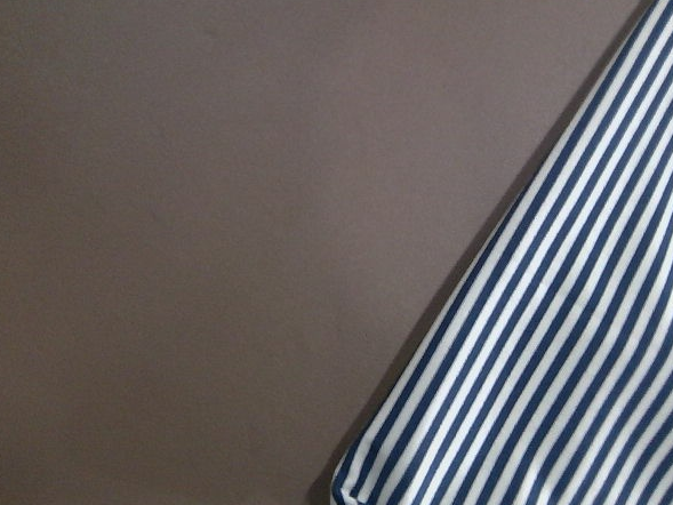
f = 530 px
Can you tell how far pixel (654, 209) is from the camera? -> 181 millimetres.
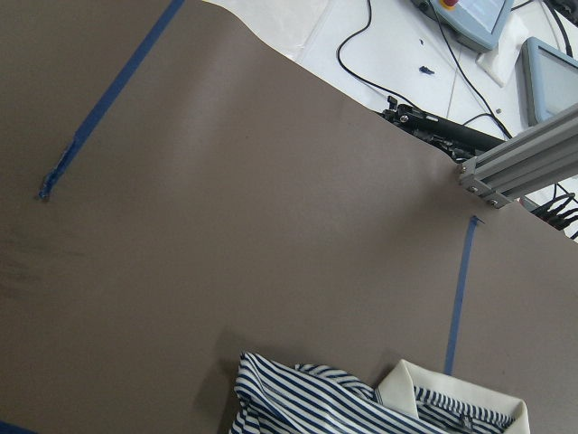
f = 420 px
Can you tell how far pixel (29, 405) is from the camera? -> 275 millimetres.
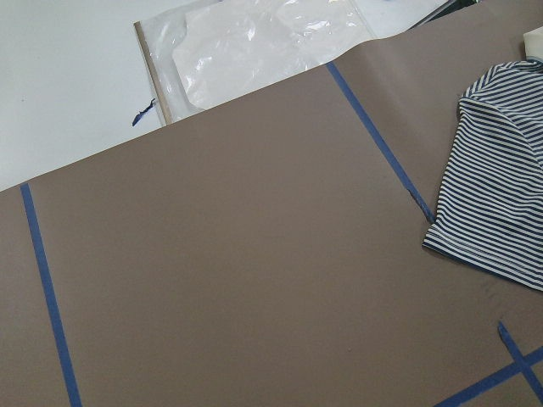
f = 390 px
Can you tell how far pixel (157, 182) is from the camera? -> 458 millimetres.
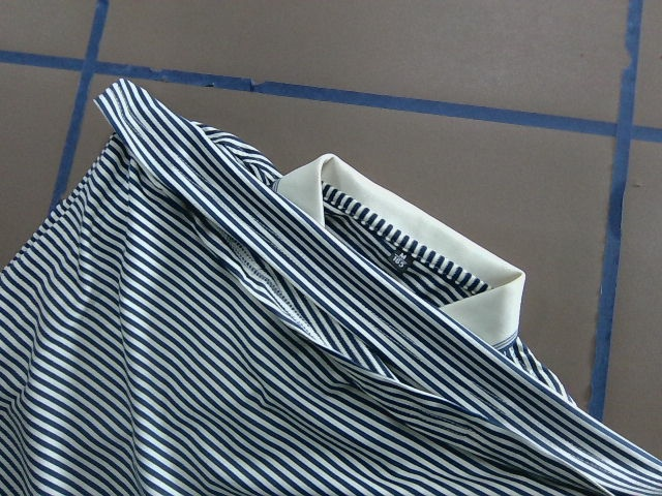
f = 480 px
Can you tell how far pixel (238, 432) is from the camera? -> 310 millimetres.
